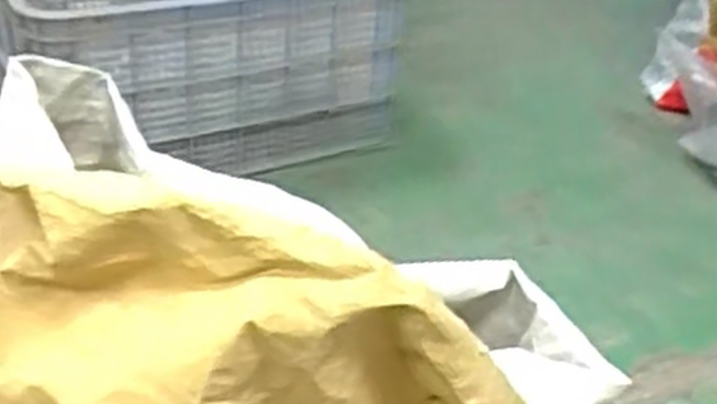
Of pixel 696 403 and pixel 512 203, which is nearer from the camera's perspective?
pixel 696 403

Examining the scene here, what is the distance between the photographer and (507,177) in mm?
1413

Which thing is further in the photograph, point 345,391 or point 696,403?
point 696,403

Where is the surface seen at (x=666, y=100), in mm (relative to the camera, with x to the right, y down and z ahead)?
(524, -173, 1668)

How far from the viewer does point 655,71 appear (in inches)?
67.66

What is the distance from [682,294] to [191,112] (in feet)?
2.24

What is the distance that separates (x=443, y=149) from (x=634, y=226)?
0.29 m

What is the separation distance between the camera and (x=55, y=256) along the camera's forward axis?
1.439 feet

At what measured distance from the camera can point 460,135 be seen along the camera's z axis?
1.49m

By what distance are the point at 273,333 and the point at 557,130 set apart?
3.778 feet

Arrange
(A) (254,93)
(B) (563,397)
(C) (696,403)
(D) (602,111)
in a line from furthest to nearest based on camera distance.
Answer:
(D) (602,111) > (A) (254,93) > (C) (696,403) > (B) (563,397)

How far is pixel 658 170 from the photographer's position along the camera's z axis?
1476 millimetres

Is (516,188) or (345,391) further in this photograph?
(516,188)

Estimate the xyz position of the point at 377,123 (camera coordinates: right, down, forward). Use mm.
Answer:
(28, -115, 1464)

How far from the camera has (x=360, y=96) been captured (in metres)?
1.43

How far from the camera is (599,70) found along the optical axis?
6.006 ft

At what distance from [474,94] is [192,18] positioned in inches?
20.77

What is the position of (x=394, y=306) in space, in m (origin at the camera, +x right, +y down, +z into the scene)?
(0.015, 0.045, 0.430)

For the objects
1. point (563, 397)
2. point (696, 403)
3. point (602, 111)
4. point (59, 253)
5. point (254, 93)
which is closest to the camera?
point (59, 253)

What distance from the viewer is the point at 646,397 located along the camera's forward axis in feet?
3.69

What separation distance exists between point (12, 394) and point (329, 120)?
98.3 centimetres

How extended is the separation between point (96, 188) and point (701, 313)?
0.97 meters

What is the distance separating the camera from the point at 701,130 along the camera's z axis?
1.55 m
